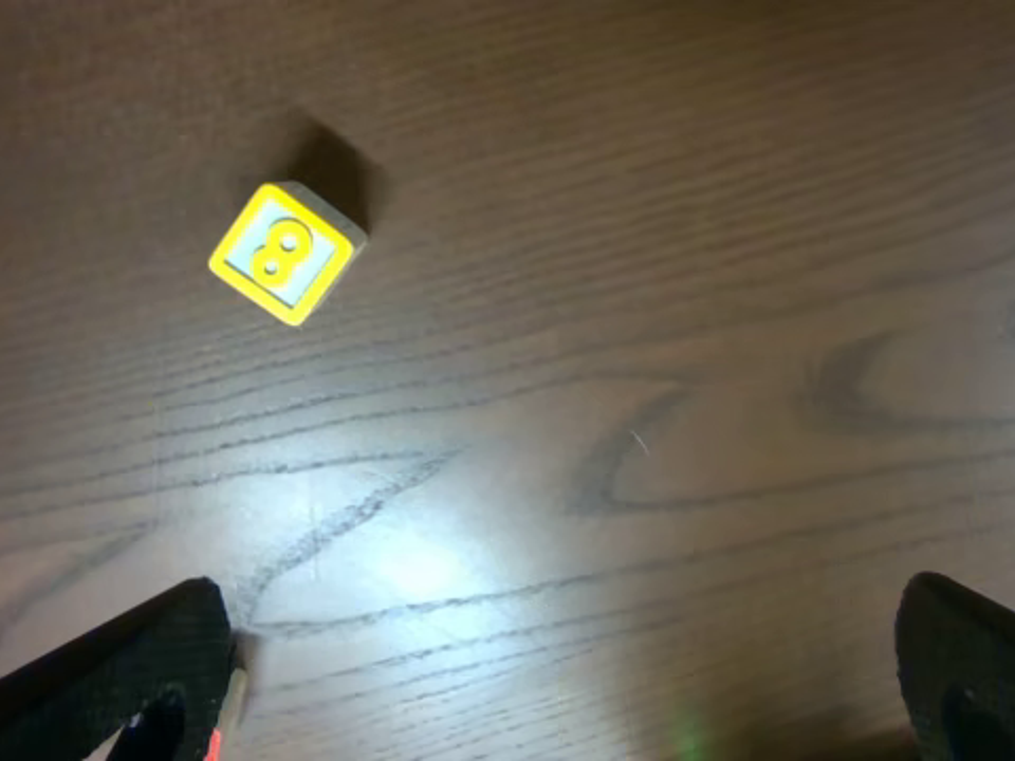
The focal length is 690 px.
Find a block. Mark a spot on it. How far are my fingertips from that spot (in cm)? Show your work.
Where the fingertips would meet: pixel (550, 629), depth ≈ 9.5 cm
Block: pixel (288, 250), depth ≈ 18.9 cm
Ahead = object depth - fingertip depth = 18.9 - 9.5 = 9.4 cm
Right of the fingertips ≈ -7.2 cm
Down from the fingertips ≈ -7.0 cm
Total distance = √(ahead² + right² + down²) = √(9.4² + (-7.2)² + (-7.0)²) = 13.8 cm
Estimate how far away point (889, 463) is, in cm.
26.6
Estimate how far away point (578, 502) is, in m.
0.255
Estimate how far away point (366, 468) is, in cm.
24.2
